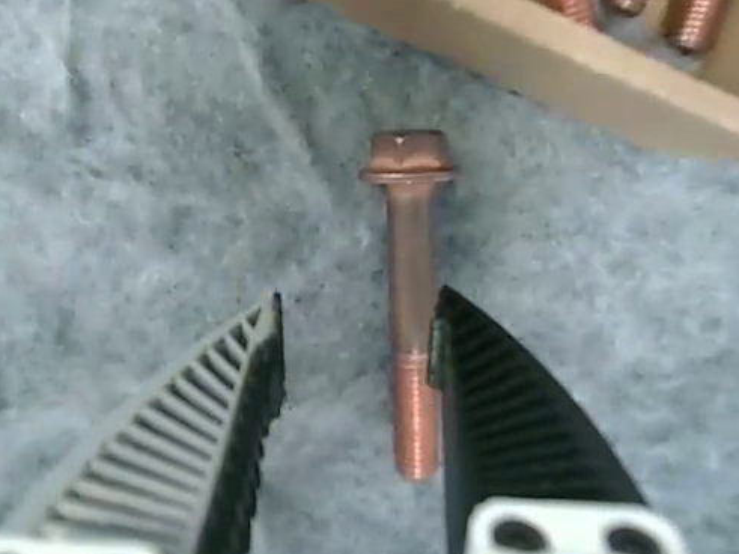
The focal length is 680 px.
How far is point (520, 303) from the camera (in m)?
0.157
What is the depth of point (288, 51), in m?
0.143
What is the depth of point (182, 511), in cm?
8.4
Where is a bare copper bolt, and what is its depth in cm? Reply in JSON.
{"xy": [410, 306], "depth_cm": 14.0}
